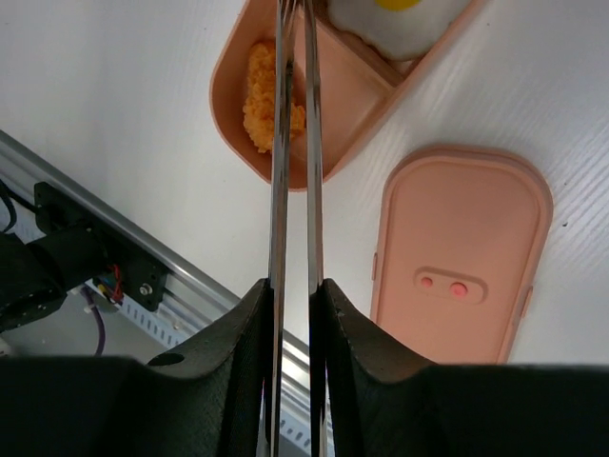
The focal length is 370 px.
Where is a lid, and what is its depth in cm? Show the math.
Location: (466, 218)
Opposite edges: (378, 243), (536, 266)
Apparent size = √((536 − 378)² + (266 − 243)²) = 160 px
Real size ≈ 10.0 cm
Distance from the camera = focal length × real size ÷ apparent size = 370 × 10.0 ÷ 160 = 23.1 cm
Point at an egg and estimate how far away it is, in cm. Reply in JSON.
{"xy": [402, 29], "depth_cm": 20.7}
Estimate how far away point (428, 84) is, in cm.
22.2
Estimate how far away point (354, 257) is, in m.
0.292
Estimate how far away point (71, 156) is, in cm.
39.6
